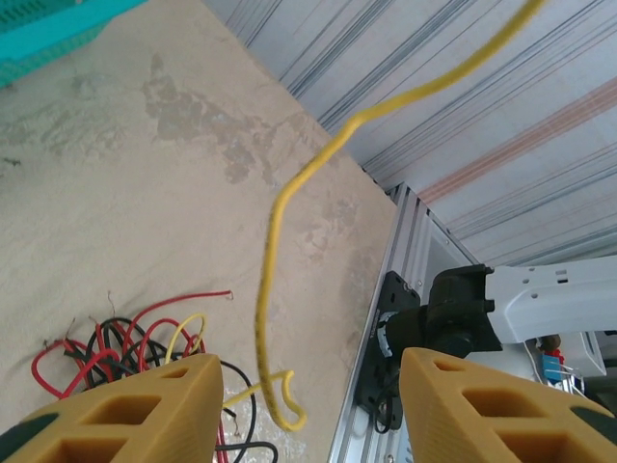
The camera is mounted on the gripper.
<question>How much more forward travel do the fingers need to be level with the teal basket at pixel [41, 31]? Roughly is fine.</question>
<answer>~19 cm</answer>
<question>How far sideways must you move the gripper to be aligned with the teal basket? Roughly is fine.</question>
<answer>Left by 17 cm</answer>
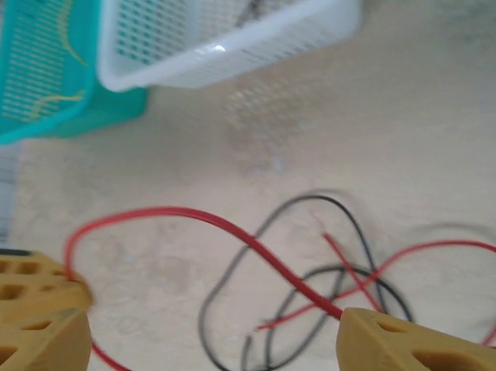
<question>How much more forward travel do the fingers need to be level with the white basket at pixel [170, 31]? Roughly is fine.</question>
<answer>~39 cm</answer>
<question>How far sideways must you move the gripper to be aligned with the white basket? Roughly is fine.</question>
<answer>Left by 5 cm</answer>
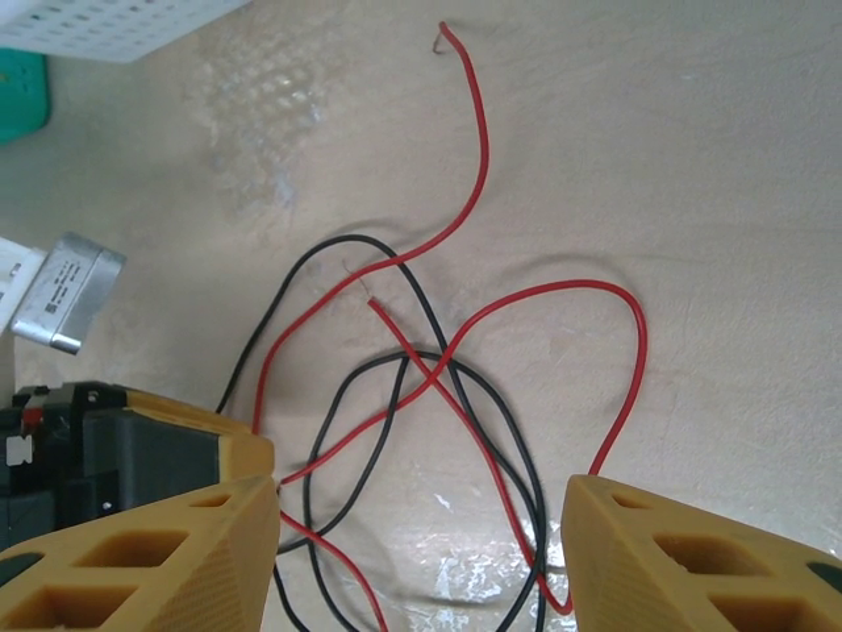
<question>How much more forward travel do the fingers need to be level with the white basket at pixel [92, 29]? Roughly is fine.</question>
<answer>~22 cm</answer>
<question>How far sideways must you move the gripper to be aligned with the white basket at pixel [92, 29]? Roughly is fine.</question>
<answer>Left by 17 cm</answer>
